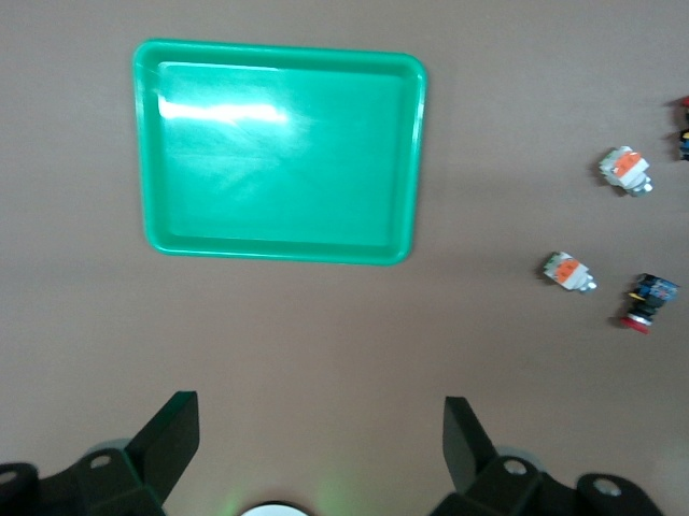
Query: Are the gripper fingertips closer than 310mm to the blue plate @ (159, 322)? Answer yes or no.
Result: blue plate not visible
